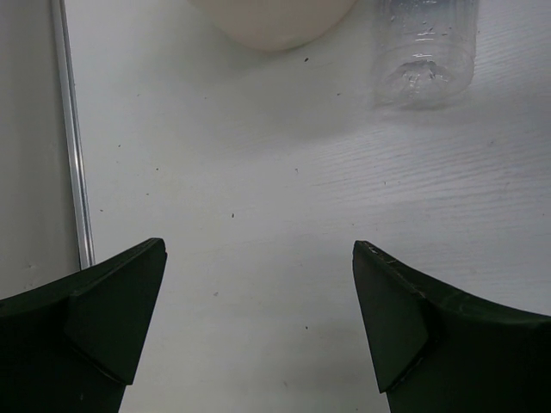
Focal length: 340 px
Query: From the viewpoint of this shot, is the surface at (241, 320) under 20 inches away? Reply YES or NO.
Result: YES
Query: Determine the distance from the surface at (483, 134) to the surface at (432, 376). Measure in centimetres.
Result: That's roughly 23.4 centimetres.
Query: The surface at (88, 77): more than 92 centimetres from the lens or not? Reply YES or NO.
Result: NO
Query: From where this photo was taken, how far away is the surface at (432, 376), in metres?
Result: I'd estimate 0.075 metres.
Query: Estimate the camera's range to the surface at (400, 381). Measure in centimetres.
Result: Estimated at 9.4 centimetres.
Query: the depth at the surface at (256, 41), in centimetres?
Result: It's roughly 29.5 centimetres from the lens.
